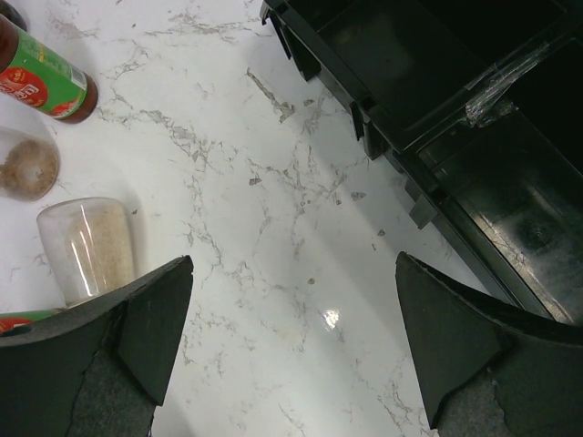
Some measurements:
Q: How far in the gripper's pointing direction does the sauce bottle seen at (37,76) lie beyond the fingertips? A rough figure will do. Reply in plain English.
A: 8 inches ahead.
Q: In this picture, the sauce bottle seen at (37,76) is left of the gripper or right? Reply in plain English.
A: That's left.
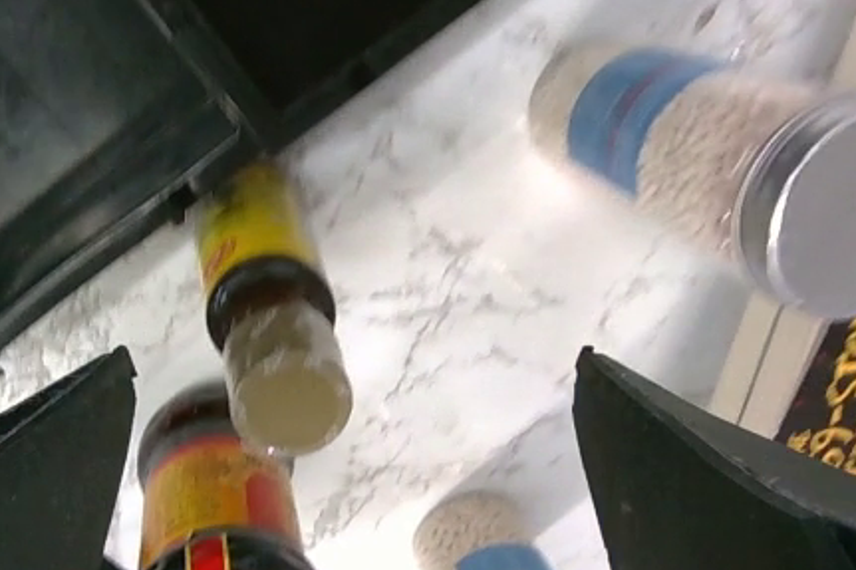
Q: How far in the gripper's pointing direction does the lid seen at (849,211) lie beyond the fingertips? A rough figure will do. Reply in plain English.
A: 2 inches ahead.
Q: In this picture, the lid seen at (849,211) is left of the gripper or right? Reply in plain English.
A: That's right.
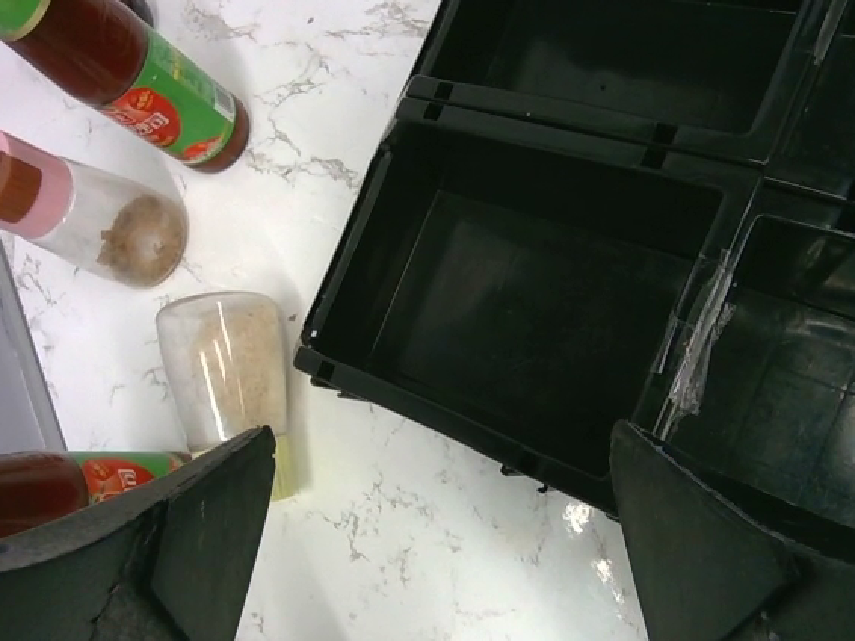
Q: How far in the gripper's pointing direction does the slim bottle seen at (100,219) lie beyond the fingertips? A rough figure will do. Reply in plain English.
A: 7 inches ahead.
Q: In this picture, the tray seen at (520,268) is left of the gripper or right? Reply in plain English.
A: That's right.
